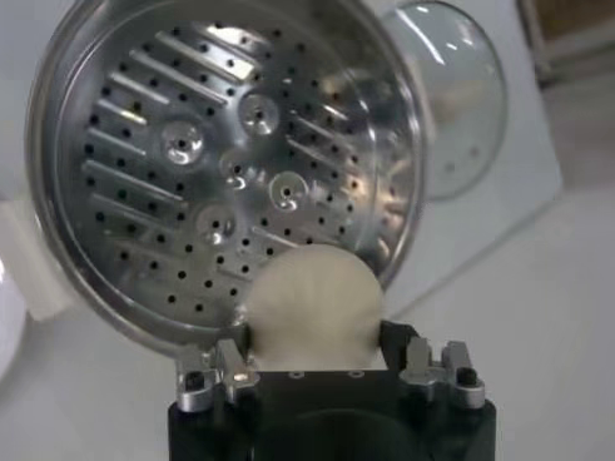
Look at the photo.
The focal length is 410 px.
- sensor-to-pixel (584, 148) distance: 869 mm.
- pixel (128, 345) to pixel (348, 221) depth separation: 73 mm.
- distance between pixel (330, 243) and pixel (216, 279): 111 mm.
